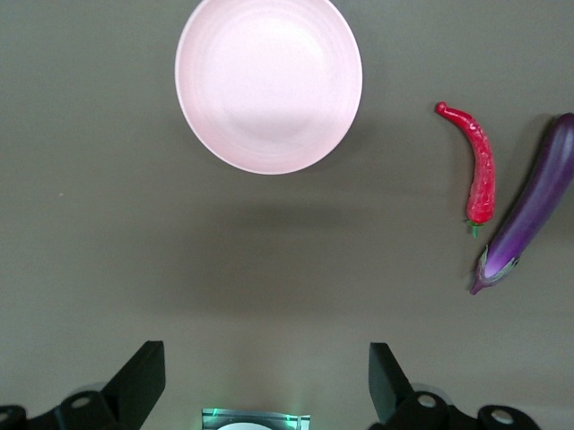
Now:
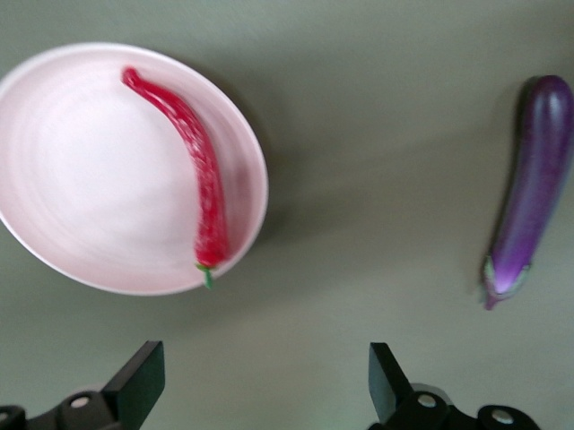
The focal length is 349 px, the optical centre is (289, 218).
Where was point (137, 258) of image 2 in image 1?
[238, 140]
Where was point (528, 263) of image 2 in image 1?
[516, 256]
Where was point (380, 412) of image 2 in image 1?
on the gripper
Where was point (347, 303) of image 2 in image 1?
[367, 244]
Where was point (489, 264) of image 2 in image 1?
[485, 252]
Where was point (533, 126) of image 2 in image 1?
[550, 146]
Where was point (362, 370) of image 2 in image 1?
[355, 313]
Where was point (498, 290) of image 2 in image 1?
[485, 275]
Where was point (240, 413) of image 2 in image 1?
[246, 313]
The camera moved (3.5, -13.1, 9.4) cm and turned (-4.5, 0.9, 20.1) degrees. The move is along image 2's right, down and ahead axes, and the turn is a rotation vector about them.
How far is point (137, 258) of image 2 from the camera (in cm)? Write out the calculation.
Same point in image 1: (238, 140)
Lens distortion: small
With the camera's turn undone = (238, 140) rotated by (4.5, -0.9, -20.1) degrees = (202, 135)
Shift in y = 135 − 258 = -123 px
Pixels from centre = 135 − 218 = -83 px
Depth = (focal length × move down − pixels from centre × move ahead) ÷ shift = (349 × (-13.1) − (-83) × 9.4) ÷ (-123) = (-4571.9 − (-780.2)) ÷ (-123) = -3791.7 ÷ (-123) = 30.8 cm
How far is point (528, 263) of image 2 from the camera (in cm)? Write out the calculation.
Same point in image 1: (516, 256)
Lens distortion: small
With the camera's turn undone = (516, 256) rotated by (4.5, -0.9, -20.1) degrees = (504, 150)
Shift in y = 150 − 263 = -113 px
Pixels from centre = 150 − 218 = -68 px
Depth = (focal length × move down − pixels from centre × move ahead) ÷ shift = (349 × (-13.1) − (-68) × 9.4) ÷ (-113) = (-4571.9 − (-639.2)) ÷ (-113) = -3932.7 ÷ (-113) = 34.8 cm
